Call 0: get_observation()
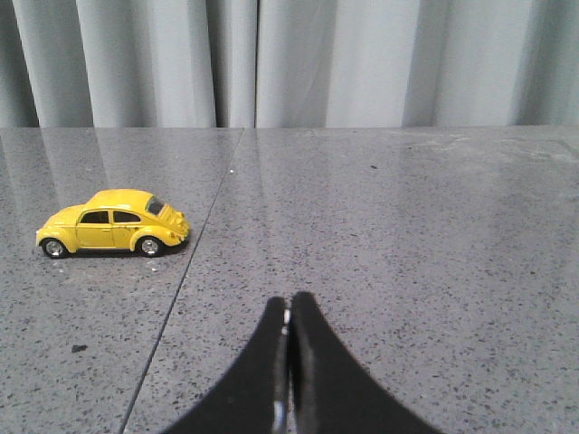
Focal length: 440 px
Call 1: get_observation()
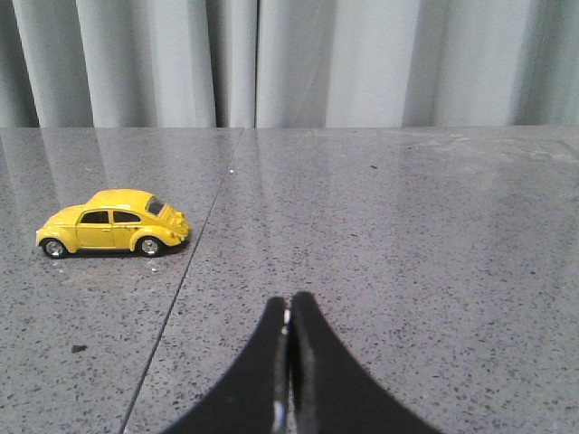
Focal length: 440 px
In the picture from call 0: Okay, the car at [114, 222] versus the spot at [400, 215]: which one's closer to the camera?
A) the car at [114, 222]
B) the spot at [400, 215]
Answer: A)
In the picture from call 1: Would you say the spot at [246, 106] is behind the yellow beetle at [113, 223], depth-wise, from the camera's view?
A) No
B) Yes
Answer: B)
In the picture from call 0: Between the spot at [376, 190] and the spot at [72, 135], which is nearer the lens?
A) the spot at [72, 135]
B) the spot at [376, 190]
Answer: B)
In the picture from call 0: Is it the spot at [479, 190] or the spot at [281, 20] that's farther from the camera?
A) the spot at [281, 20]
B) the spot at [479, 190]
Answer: A)
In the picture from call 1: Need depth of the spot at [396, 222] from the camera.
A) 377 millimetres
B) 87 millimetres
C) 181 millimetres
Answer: A)
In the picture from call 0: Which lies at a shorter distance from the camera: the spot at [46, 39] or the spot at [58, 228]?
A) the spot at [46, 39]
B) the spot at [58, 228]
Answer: B)
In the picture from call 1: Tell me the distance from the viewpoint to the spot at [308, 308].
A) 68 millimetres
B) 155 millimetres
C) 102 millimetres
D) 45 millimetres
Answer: C)
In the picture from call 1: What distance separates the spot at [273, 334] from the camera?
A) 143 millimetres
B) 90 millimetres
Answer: B)
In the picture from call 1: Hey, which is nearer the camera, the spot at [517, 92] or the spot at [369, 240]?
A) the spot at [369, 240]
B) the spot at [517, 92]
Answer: A)
